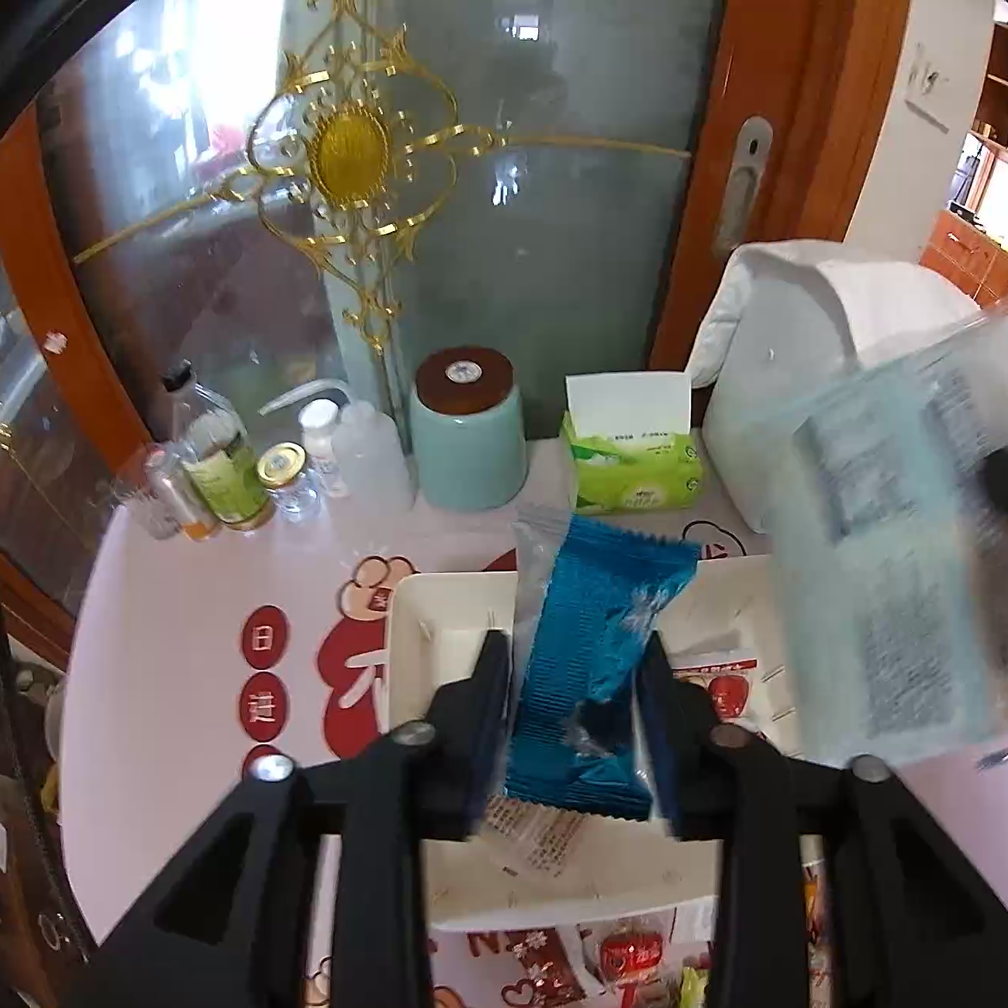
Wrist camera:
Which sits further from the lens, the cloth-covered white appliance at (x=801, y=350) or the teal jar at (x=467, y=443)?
I'd go with the teal jar.
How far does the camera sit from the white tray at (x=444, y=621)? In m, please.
0.383 metres or so.
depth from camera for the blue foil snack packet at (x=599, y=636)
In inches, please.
Maybe 4.2 inches.
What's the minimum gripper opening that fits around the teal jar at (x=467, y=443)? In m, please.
Probably around 0.101 metres.
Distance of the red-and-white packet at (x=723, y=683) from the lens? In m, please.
Close to 0.341 metres.
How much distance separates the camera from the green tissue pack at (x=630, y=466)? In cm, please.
It's 44.4 centimetres away.
